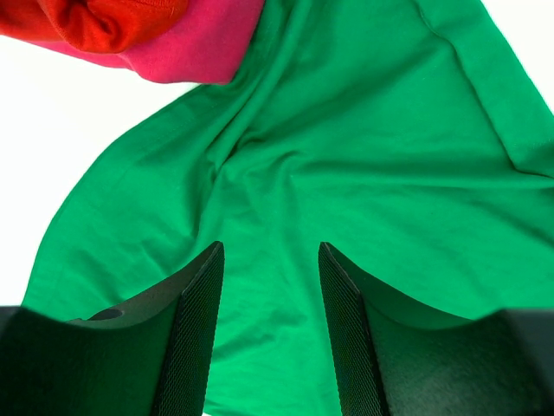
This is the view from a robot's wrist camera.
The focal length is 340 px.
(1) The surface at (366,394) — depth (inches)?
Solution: 3.1 inches
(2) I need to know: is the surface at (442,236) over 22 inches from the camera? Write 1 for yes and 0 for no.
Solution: 0
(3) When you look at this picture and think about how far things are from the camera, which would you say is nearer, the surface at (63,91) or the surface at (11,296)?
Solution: the surface at (63,91)
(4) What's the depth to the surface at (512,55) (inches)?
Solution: 8.6 inches
